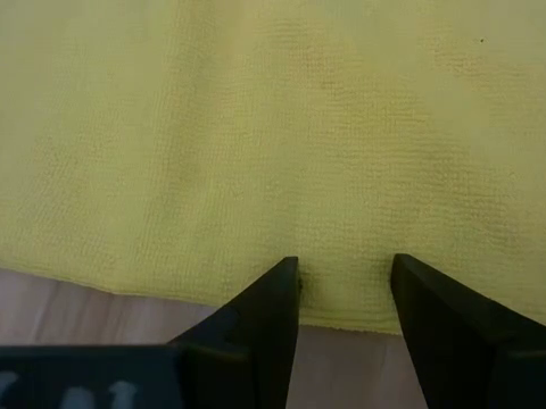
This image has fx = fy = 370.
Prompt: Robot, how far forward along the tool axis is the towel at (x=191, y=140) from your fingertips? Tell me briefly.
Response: Roughly 29 mm.

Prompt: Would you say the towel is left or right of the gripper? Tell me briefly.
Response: Left!

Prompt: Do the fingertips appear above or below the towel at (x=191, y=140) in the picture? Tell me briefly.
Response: In the picture, the fingertips are below the towel at (x=191, y=140).

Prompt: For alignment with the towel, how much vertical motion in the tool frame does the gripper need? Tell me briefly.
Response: About 34 mm up.

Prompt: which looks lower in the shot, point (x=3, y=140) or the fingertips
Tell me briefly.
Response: In the shot, the fingertips appear lower than point (x=3, y=140).

